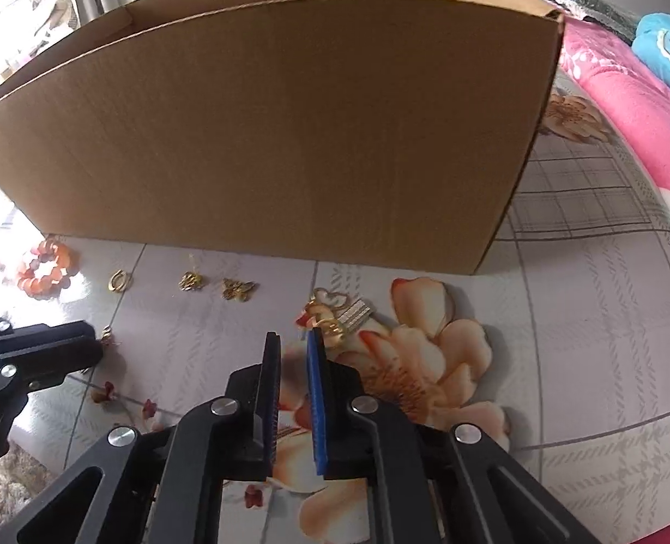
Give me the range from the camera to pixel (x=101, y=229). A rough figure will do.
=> 16 centimeters.
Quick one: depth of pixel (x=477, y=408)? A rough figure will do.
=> 11 centimeters.
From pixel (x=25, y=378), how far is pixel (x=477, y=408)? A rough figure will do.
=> 18 centimeters.
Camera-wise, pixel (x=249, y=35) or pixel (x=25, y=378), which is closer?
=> Pixel (x=249, y=35).
